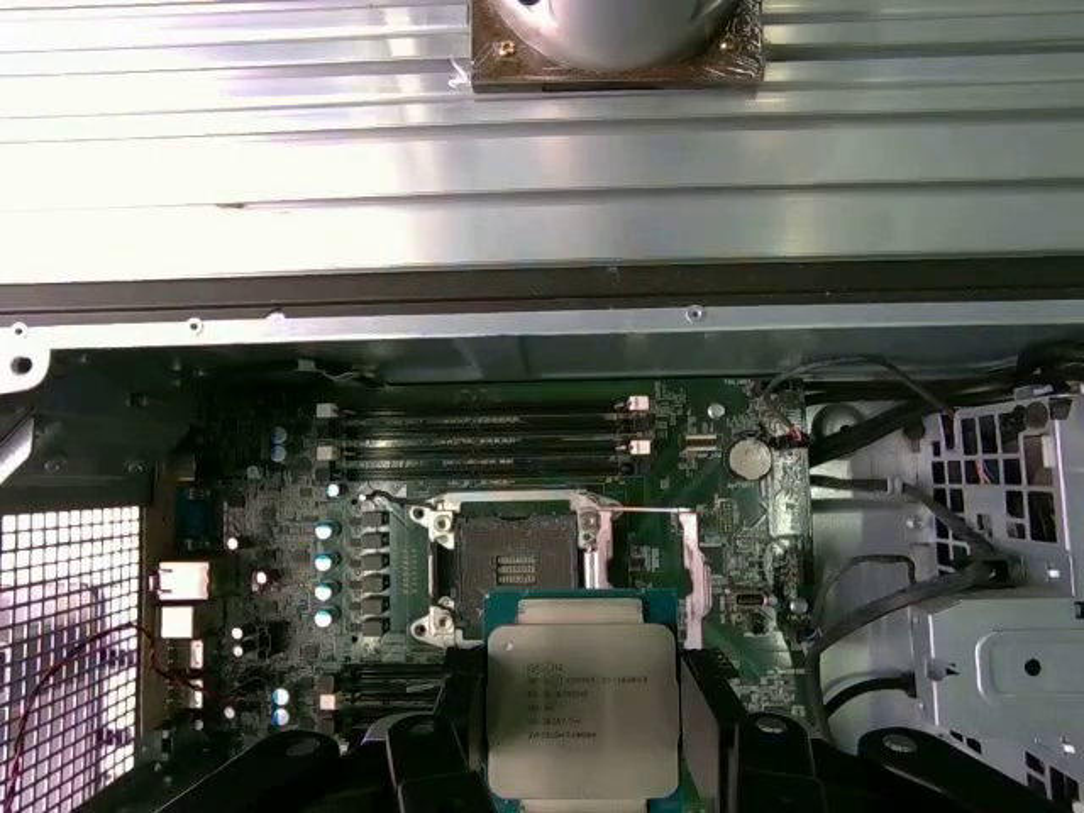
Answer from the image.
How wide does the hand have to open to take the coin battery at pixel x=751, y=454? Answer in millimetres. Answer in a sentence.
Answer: Width-wise, the coin battery at pixel x=751, y=454 comes in at 23 millimetres.
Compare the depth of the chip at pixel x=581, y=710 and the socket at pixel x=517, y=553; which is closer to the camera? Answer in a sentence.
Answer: Out of the chip at pixel x=581, y=710 and the socket at pixel x=517, y=553, closest to the camera is the chip.
